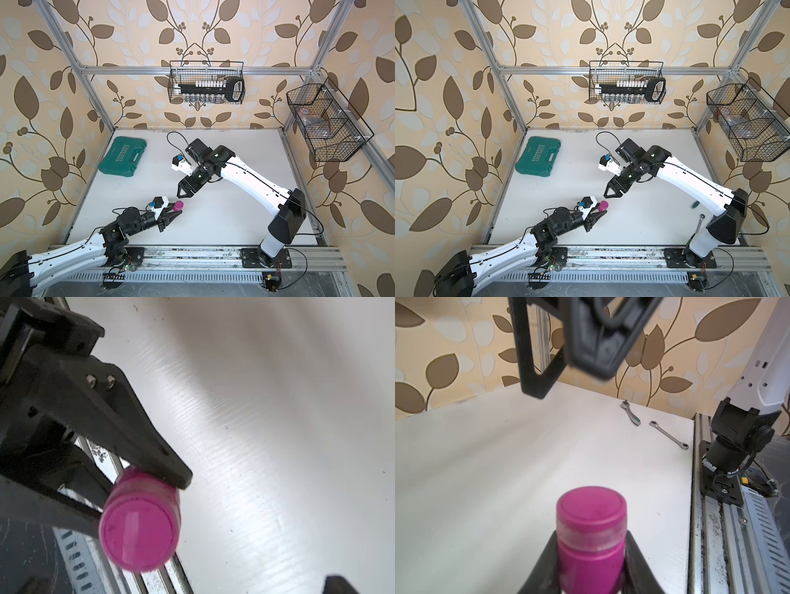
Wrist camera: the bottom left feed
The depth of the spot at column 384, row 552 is 280 mm.
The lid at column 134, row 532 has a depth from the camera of 150 mm.
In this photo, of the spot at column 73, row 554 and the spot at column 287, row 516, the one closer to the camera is the spot at column 287, row 516.
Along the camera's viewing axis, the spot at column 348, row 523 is 286 mm out.
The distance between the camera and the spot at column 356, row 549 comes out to 287 mm.
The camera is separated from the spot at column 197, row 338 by 312 mm.
